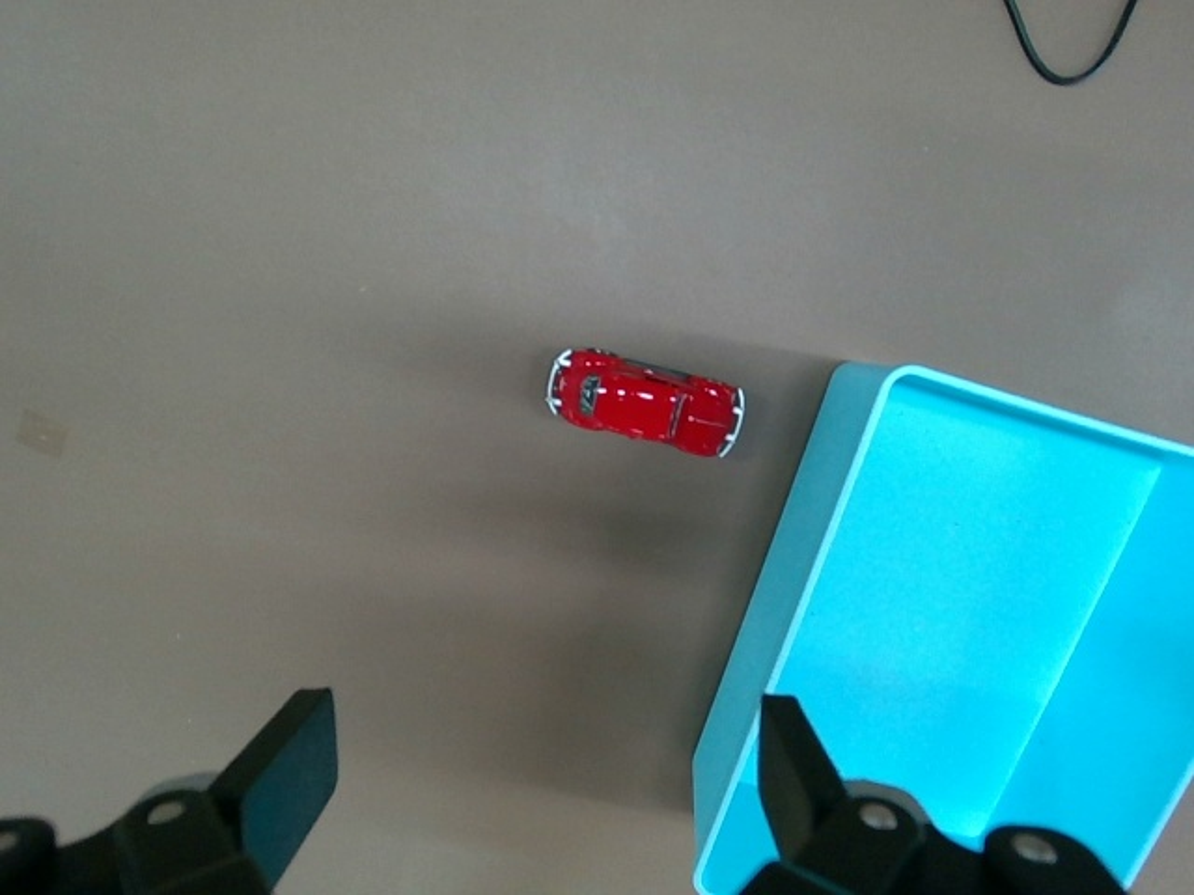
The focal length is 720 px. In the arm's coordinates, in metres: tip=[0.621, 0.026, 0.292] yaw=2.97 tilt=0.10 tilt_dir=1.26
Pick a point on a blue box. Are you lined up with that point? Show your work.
Blue box: at (972, 610)
Spot straight below the gripper: (585, 448)
Gap right in the image: about 0.251 m
Gap up in the image: about -0.111 m
Image right, in the arm's axes = (cos(yaw), sin(yaw)) = (cos(2.97), sin(2.97)) = (-0.985, 0.171)
Image up, in the arm's axes = (-sin(yaw), cos(yaw)) = (-0.171, -0.985)
Move = gap right * image right + gap up * image up = 0.251 * (-0.985, 0.171) + (-0.111) * (-0.171, -0.985) = (-0.228, 0.152) m
Goal = tip + move = (0.621, 0.026) + (-0.228, 0.152) = (0.393, 0.178) m
Distance to move = sqrt((-0.228)^2 + 0.152^2) = 0.274 m
Lined up (within 0.02 m)? 0.274 >= 0.02, so no
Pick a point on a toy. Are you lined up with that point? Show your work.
Toy: at (607, 392)
Spot straight below the gripper: (585, 448)
Gap right in the image: about 0.014 m
Gap up in the image: about 0.039 m
Image right, in the arm's axes = (cos(yaw), sin(yaw)) = (cos(2.97), sin(2.97)) = (-0.985, 0.171)
Image up, in the arm's axes = (-sin(yaw), cos(yaw)) = (-0.171, -0.985)
Move = gap right * image right + gap up * image up = 0.014 * (-0.985, 0.171) + 0.039 * (-0.171, -0.985) = (-0.020, -0.036) m
Goal = tip + move = (0.621, 0.026) + (-0.020, -0.036) = (0.601, -0.010) m
Distance to move = sqrt((-0.020)^2 + (-0.036)^2) = 0.041 m
Lined up (within 0.02 m)? 0.041 >= 0.02, so no
